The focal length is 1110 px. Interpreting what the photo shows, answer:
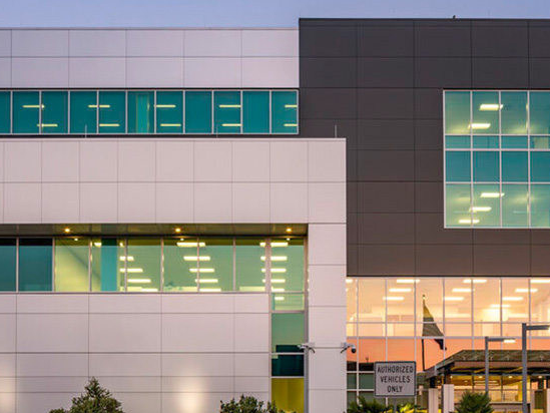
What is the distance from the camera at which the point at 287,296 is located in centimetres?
4017

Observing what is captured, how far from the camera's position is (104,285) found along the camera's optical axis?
40028 millimetres

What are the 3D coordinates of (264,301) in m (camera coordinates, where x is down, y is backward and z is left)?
(3.37, -39.85, 0.36)

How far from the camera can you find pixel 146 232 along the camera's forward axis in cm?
4015

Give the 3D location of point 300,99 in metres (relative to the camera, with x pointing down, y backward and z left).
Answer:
(-4.27, -44.45, -1.00)

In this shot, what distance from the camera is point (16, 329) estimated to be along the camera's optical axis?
129 ft

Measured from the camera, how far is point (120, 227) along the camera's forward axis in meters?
39.3

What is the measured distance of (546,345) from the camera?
44.7 m

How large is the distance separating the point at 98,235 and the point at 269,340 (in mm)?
7255

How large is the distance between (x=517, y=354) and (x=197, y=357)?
1108 cm

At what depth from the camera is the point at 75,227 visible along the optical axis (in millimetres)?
39097

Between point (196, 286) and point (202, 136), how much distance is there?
21.2 ft

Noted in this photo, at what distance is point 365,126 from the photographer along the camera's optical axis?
146ft

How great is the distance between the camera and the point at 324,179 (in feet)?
128

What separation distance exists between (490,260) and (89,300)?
15823 mm

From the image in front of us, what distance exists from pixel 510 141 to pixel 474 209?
3.07 meters

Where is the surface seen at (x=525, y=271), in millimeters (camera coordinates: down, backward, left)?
(2538, -44190, -9866)

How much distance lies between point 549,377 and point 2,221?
23002mm
